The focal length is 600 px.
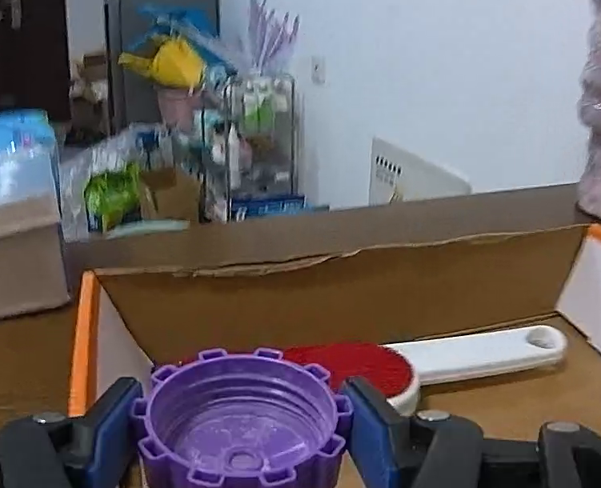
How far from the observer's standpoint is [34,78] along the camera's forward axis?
4119mm

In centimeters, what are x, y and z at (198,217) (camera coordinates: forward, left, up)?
(223.7, 38.6, 10.2)

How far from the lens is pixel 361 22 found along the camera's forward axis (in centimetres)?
154.5

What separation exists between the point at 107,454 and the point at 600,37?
61.2cm

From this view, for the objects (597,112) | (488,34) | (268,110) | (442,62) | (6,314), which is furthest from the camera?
(268,110)

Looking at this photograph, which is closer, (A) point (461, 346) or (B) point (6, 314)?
(A) point (461, 346)

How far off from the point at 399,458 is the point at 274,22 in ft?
7.246

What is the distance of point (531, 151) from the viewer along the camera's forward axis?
3.395 ft

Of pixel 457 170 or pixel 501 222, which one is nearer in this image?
pixel 501 222

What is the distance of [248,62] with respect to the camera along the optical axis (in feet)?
8.038

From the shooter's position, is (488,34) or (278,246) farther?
(488,34)

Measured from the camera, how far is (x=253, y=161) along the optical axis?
6.859 ft

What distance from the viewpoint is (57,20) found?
401.8 centimetres

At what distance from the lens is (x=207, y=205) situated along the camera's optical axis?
2.225m

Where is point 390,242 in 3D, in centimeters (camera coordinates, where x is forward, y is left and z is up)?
(52.2, -7.9, 0.2)

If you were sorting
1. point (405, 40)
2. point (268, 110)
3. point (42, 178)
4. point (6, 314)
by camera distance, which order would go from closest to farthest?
point (42, 178), point (6, 314), point (405, 40), point (268, 110)

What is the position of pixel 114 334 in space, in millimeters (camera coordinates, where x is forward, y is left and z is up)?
(280, 90, -45)

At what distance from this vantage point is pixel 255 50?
2.361 meters

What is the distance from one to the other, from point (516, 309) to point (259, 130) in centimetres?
162.5

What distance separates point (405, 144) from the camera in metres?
1.442

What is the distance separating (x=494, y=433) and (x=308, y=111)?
1.755 meters

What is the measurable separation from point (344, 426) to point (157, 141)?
272.6 cm

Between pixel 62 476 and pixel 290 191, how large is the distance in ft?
6.778
